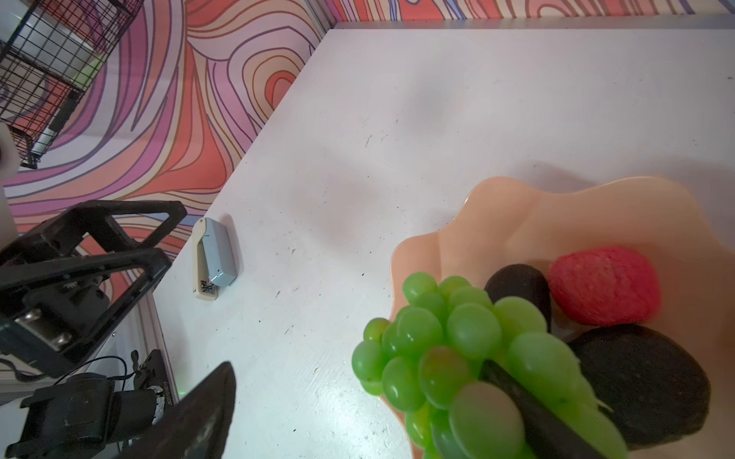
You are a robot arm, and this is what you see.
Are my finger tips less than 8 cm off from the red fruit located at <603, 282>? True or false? false
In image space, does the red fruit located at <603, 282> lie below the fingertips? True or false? false
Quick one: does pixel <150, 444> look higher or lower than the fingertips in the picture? lower
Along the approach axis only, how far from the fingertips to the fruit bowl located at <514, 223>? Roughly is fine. approximately 0.14 m
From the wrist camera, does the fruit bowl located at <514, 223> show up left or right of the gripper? right
